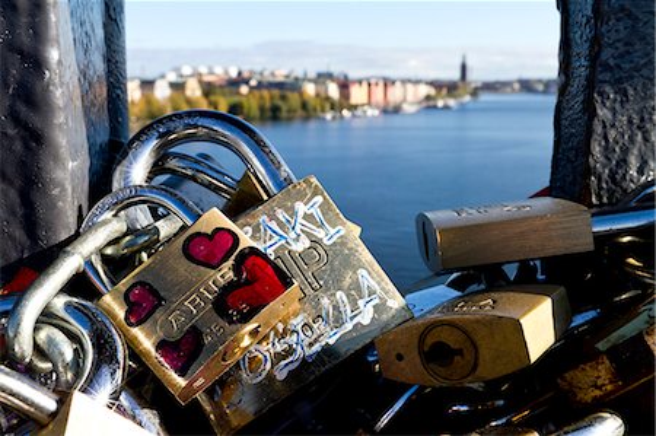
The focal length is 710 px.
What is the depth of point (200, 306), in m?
0.178
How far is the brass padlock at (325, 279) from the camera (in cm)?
19.8
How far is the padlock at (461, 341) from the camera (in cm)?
18.9
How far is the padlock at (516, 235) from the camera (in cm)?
20.7
